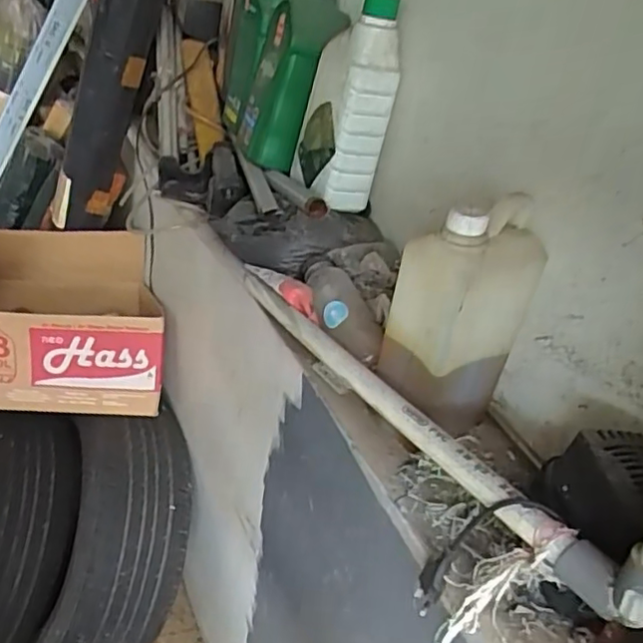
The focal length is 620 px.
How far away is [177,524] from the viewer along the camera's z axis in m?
1.02

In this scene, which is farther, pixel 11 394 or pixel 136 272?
pixel 136 272

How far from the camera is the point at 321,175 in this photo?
2.348 feet

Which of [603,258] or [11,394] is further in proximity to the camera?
[11,394]

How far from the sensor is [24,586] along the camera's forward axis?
0.92 m

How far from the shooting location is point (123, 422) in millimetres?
1056

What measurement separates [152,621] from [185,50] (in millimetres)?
926

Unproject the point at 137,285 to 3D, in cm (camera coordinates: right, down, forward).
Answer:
(-36.5, -7.0, 120.9)

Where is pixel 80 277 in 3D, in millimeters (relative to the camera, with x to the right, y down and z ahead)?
(-465, -84, 1170)

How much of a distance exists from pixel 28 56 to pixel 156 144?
0.48m

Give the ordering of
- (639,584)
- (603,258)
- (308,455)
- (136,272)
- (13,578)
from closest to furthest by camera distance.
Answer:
(639,584), (603,258), (308,455), (13,578), (136,272)

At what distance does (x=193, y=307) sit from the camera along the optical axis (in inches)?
40.21

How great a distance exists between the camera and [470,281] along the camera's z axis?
45.6cm

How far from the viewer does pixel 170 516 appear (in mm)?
1015

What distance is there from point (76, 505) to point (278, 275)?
62.1cm

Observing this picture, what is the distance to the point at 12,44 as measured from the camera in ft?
4.15

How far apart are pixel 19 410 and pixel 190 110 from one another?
565 mm

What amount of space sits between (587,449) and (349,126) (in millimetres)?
416

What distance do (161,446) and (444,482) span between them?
68.2 cm

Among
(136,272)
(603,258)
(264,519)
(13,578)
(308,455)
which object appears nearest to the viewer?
(603,258)

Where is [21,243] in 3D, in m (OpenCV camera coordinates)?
(-0.542, -0.141, 1.092)

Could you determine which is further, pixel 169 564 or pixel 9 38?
pixel 9 38

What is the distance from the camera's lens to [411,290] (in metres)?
0.50
